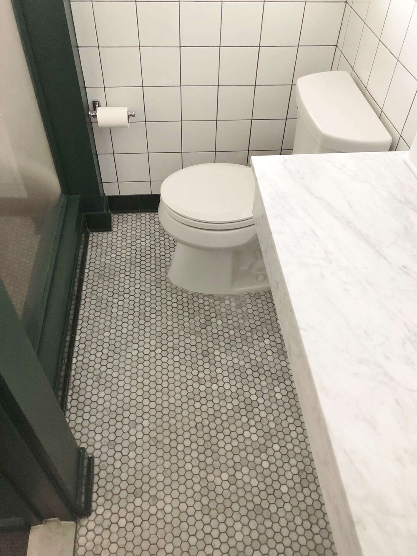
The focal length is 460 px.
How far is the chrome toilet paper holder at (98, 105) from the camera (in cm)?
177.1
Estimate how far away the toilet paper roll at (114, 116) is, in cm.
172.1
